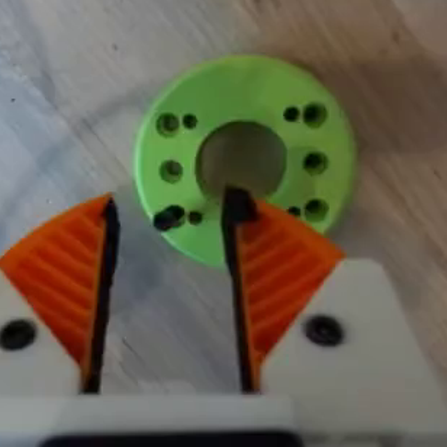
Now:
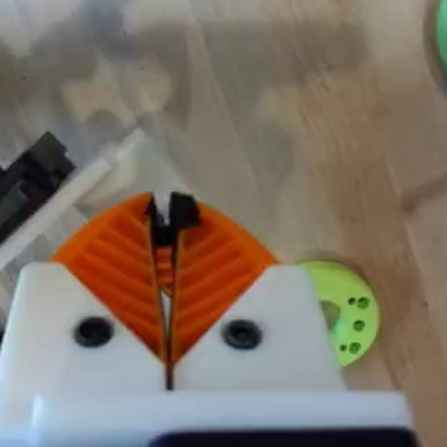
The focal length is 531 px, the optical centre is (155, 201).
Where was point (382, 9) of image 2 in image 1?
out of view
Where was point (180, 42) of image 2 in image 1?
out of view
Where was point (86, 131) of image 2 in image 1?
out of view
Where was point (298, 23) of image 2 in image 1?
out of view
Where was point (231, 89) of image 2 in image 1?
out of view
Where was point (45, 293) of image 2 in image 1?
on the gripper
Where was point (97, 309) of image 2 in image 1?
on the gripper
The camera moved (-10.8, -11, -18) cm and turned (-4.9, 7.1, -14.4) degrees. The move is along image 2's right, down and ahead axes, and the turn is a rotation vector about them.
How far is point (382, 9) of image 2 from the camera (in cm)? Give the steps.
Match in image 1: out of view, so can't triangulate
Estimated depth ~ 37.7 cm
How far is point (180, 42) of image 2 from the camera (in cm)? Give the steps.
Match in image 1: out of view, so can't triangulate
Estimated depth ~ 38.1 cm
